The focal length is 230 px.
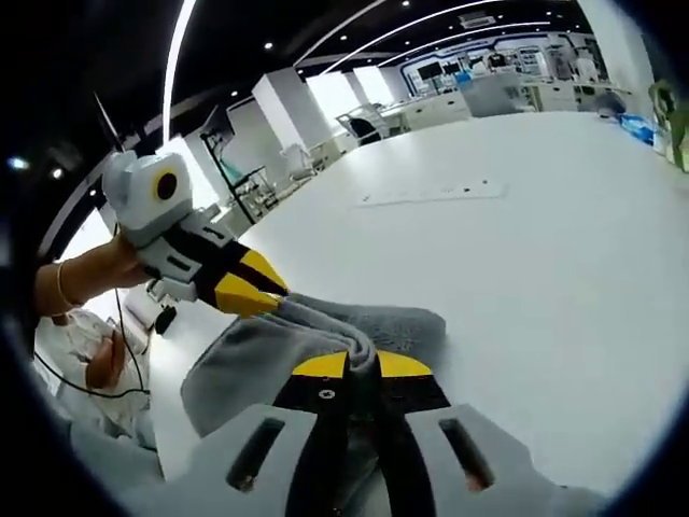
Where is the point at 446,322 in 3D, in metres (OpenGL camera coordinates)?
(0.070, -0.055, -0.162)

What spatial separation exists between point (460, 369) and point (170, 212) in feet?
0.84

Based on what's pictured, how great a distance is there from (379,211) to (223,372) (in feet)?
1.03

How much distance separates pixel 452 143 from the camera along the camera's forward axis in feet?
1.65

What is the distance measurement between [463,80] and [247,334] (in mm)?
3464

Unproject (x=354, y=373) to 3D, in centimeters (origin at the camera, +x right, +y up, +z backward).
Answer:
(-0.1, -5.9, -10.0)

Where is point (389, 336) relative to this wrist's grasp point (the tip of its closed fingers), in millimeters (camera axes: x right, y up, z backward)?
(11, -2, -19)

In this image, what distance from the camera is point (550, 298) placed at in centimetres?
12.5

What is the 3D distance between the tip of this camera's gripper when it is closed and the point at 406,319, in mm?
36

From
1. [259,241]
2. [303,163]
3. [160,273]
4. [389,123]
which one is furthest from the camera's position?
[303,163]

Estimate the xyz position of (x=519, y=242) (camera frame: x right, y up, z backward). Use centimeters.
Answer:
(15.9, 0.9, -18.2)

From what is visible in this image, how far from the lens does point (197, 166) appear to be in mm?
3796

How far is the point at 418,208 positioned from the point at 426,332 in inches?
8.49

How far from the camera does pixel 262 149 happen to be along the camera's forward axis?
441.0 cm

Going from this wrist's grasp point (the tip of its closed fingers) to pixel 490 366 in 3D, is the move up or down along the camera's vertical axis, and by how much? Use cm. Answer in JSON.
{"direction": "down", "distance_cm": 2.0}

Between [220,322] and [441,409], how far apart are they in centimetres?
37.7

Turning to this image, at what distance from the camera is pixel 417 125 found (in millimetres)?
2352

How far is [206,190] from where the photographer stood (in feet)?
13.06

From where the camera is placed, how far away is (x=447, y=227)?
25.4cm

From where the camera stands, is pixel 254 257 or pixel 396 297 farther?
pixel 396 297

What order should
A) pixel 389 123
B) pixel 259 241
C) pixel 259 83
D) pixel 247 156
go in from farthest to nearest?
pixel 247 156 → pixel 259 83 → pixel 389 123 → pixel 259 241

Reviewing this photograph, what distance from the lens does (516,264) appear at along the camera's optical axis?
16.7 cm

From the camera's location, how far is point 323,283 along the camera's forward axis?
27.9cm

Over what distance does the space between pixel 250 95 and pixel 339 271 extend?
5.72 metres

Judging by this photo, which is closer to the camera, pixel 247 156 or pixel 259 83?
pixel 259 83

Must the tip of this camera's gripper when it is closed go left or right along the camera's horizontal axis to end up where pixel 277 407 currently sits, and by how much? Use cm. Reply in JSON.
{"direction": "left", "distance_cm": 3.7}

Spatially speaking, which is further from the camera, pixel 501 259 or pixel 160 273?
pixel 501 259
